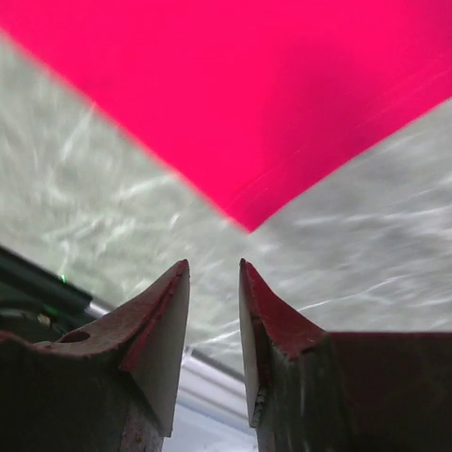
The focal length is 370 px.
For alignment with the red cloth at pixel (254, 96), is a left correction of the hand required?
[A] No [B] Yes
[A] No
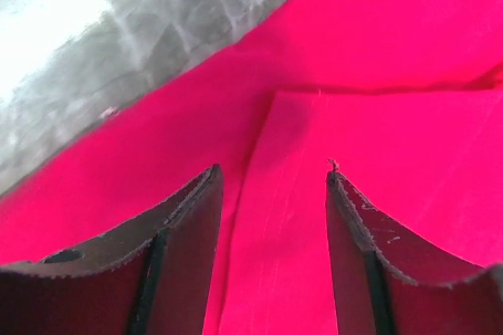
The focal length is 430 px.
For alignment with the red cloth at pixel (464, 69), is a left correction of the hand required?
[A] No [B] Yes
[A] No
